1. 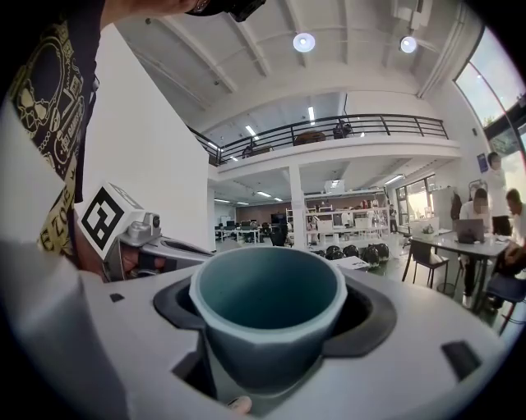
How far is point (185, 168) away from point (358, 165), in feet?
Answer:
~13.6 ft
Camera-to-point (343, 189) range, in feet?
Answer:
~8.3 ft
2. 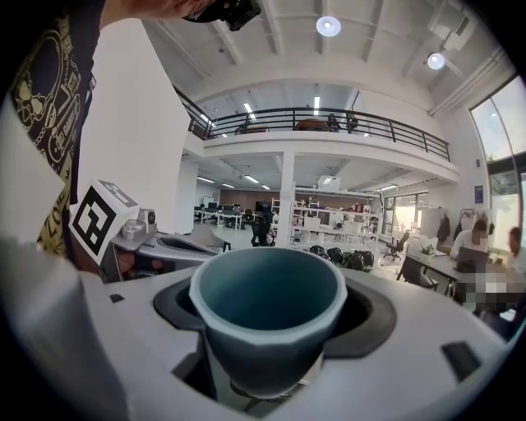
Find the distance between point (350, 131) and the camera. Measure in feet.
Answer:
~7.7 ft
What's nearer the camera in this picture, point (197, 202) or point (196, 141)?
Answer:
Point (196, 141)
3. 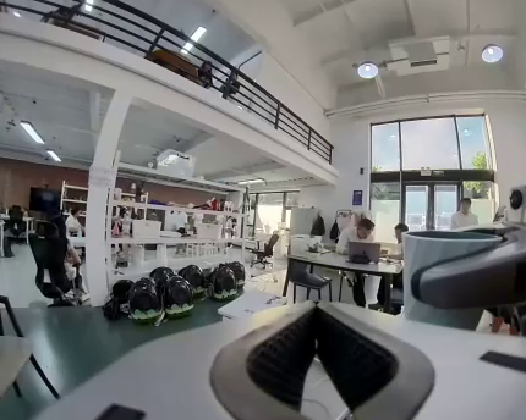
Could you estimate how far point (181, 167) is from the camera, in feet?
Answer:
~8.1 ft
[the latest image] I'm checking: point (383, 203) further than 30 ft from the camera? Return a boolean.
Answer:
False
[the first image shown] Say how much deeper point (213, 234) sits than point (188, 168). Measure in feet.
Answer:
~12.4 ft
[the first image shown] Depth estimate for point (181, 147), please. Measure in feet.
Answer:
~3.7 ft
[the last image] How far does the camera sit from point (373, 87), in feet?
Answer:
~14.2 ft
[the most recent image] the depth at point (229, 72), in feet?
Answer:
~10.4 ft
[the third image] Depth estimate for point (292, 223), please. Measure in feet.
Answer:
~18.7 ft
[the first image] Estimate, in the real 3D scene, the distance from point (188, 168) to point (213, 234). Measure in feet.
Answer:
~14.3 ft
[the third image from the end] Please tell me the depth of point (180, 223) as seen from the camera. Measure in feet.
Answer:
~3.6 ft
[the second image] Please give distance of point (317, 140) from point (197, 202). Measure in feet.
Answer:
~19.0 ft
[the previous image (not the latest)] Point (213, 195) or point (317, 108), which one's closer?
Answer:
Point (317, 108)
